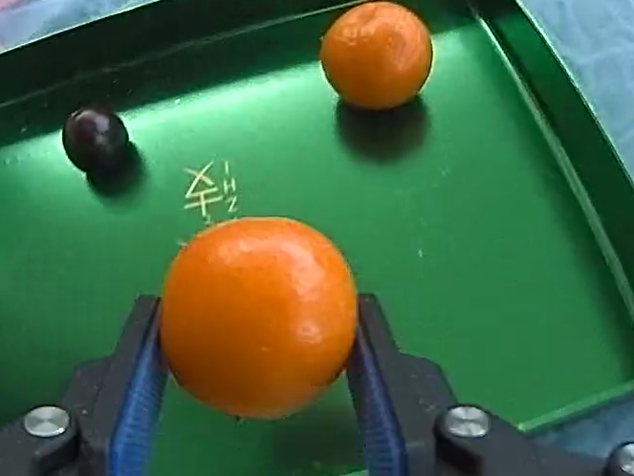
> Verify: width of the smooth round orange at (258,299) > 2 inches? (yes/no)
no
